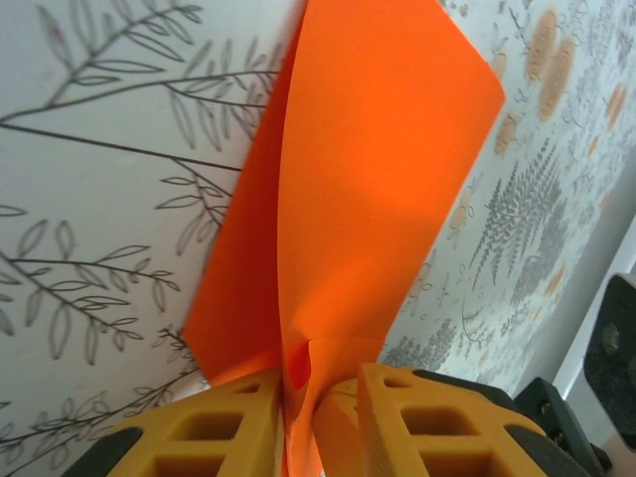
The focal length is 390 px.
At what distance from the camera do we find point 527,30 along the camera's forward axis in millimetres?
153

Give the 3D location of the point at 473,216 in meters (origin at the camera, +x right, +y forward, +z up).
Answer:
(0.076, 0.186, 0.011)

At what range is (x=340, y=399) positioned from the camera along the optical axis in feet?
0.429

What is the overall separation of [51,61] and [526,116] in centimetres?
19.8

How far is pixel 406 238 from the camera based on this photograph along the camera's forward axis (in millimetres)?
139

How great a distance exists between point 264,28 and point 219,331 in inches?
2.56

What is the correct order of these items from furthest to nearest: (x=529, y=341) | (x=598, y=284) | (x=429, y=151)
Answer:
(x=598, y=284)
(x=529, y=341)
(x=429, y=151)

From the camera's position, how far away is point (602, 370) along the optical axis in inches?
5.05

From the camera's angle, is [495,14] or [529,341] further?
[529,341]

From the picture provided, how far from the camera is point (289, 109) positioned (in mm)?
83

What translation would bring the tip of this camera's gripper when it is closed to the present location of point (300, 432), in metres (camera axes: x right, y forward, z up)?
(-0.006, 0.030, -0.026)

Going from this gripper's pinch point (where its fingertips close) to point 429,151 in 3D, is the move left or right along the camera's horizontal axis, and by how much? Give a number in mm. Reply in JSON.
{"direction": "right", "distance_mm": 36}

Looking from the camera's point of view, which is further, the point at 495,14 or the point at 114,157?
the point at 495,14

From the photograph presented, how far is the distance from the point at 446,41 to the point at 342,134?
4.8 centimetres

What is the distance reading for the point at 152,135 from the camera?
6.5 cm

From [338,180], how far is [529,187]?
0.186m

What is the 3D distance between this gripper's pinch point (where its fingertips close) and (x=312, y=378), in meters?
0.029

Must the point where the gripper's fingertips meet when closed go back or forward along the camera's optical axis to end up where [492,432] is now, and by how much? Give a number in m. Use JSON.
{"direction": "back", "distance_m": 0.032}

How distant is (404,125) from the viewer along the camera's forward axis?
0.113m

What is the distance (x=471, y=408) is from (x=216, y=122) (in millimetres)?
70

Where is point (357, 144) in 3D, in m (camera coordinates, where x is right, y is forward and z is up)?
(0.011, 0.102, 0.025)

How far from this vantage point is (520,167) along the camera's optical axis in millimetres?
210

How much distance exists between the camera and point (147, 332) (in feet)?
0.258

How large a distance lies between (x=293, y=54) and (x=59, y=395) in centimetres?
7.8

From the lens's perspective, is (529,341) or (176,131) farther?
(529,341)

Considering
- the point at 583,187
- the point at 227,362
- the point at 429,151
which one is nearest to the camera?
the point at 227,362

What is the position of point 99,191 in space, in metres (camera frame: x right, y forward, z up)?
(-0.034, 0.062, 0.008)
